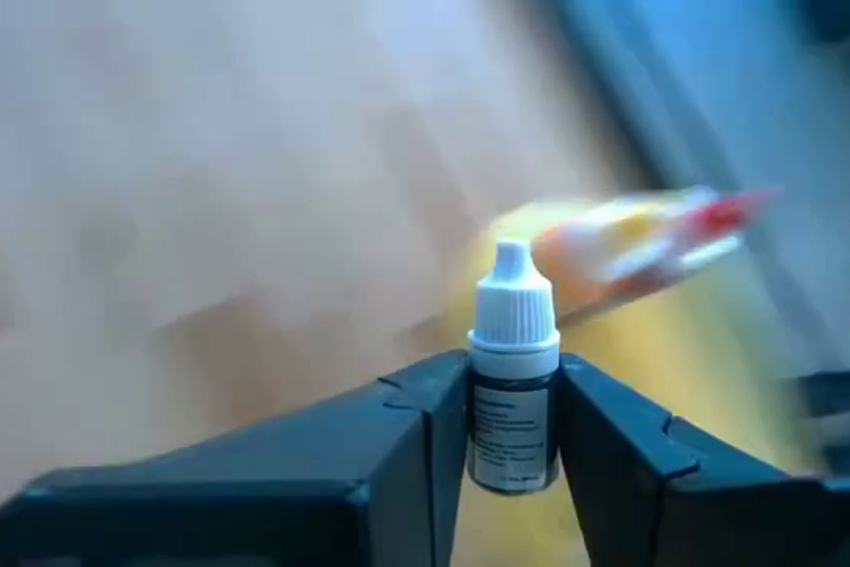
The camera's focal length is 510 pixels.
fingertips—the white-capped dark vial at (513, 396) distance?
16mm

